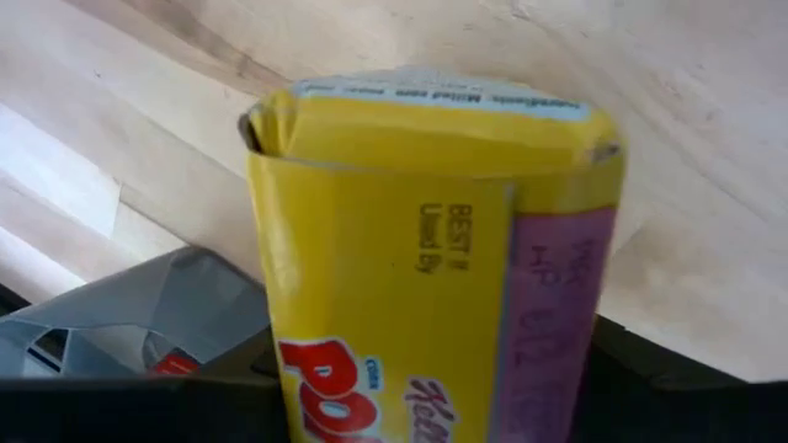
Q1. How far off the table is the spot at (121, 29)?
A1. around 0.000 metres

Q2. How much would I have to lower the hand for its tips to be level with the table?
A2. around 0.067 metres

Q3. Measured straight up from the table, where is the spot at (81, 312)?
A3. around 0.065 metres

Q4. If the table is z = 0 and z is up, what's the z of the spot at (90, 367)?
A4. around 0.053 metres

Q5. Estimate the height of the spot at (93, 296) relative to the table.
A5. around 0.057 metres

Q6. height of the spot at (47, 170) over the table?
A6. around 0.000 metres

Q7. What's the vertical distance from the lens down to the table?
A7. around 0.161 metres

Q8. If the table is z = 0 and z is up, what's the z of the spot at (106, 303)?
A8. around 0.057 metres

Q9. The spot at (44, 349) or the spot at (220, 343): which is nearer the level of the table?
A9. the spot at (220, 343)

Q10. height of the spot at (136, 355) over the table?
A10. around 0.037 metres

